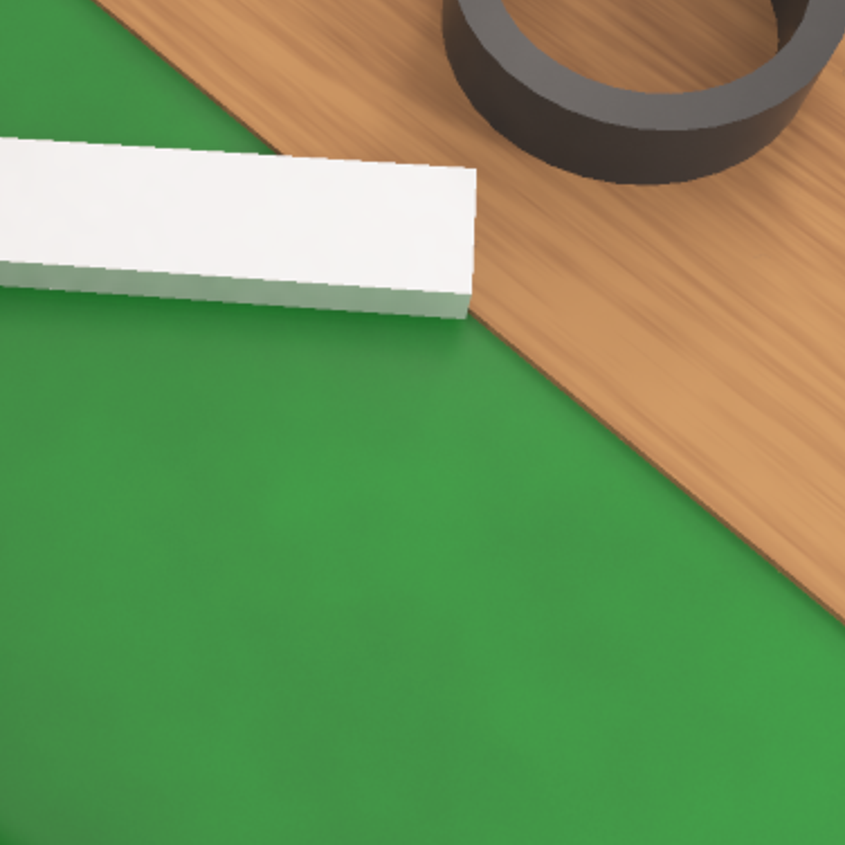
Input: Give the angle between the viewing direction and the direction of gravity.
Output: 20 degrees
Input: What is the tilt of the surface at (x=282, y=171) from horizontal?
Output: 0 degrees
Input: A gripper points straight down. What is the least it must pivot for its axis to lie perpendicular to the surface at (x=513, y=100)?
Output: 90 degrees
